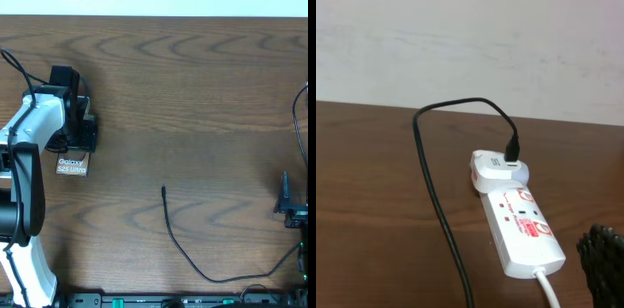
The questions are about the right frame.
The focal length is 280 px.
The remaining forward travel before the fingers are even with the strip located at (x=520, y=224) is 17.7 cm.
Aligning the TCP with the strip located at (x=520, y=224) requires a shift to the right.
